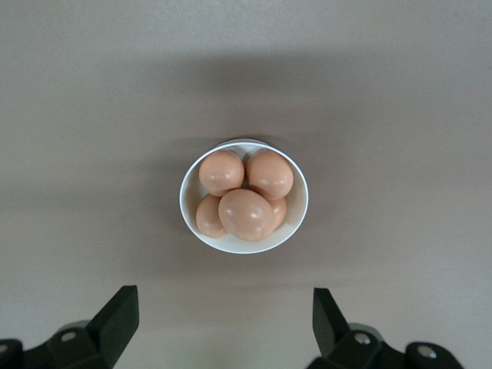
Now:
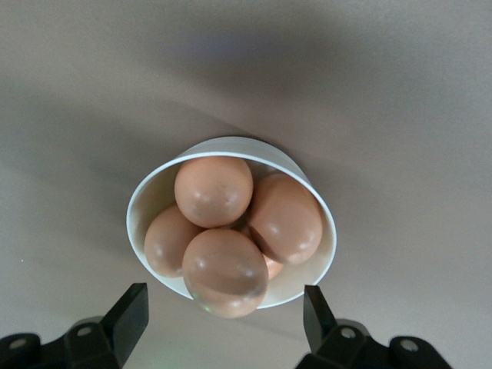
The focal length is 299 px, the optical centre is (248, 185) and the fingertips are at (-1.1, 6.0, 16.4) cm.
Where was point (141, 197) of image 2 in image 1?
[185, 192]
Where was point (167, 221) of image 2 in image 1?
[205, 204]
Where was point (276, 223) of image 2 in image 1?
[264, 178]
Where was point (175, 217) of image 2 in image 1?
[208, 199]
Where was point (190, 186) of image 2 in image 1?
[207, 174]
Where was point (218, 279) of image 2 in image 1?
[242, 216]
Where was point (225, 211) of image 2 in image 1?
[231, 180]
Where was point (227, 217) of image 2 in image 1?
[233, 183]
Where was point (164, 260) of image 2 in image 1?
[212, 227]
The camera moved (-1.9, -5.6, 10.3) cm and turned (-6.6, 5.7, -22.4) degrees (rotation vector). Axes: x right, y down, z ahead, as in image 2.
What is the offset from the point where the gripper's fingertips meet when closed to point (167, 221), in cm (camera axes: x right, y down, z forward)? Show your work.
Same point in image 1: (205, 204)
Lens distortion: small
With the camera's turn undone = (205, 204) rotated by (6.6, -5.7, 22.4) degrees = (177, 146)
Parallax in y = 146 − 221 = -75 px
Pixels from centre = 146 − 185 = -39 px
Depth = (focal length × move down − pixels from centre × move ahead) / parallax = (299 × (-5.6) − (-39) × 10.3) / (-75) = (-1674.4 − (-401.7)) / (-75) = -1272.7 / (-75) = 17.0 cm
Right of the camera = (x − centre x) × depth / focal length = (167 − 248) × 17.0 / 299 = -4.6 cm
Down from the camera = (y − centre y) × depth / focal length = (221 − 185) × 17.0 / 299 = 2.0 cm
From the fingertips = (right, down, depth) − fingertips = (-4.6, 2.0, 17.0) − (-1.1, 6.0, 16.4) = (-3.5, -4.0, 0.6) cm
Would closing now pinch that exact spot? no
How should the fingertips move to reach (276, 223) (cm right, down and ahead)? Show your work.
Same point in image 1: (264, 178)
Lens distortion: small
With the camera's turn undone = (264, 178) rotated by (6.6, -5.7, 22.4) degrees = (243, 145)
Parallax in y = 145 − 223 = -78 px
Pixels from centre = 145 − 185 = -40 px
Depth = (focal length × move down − pixels from centre × move ahead) / parallax = (299 × (-5.6) − (-40) × 10.3) / (-78) = (-1674.4 − (-412)) / (-78) = -1262.4 / (-78) = 16.2 cm
Right of the camera = (x − centre x) × depth / focal length = (276 − 248) × 16.2 / 299 = 1.5 cm
Down from the camera = (y − centre y) × depth / focal length = (223 − 185) × 16.2 / 299 = 2.1 cm
From the fingertips = (right, down, depth) − fingertips = (1.5, 2.1, 16.2) − (-1.1, 6.0, 16.4) = (2.6, -3.9, -0.2) cm
Would closing now pinch that exact spot? no
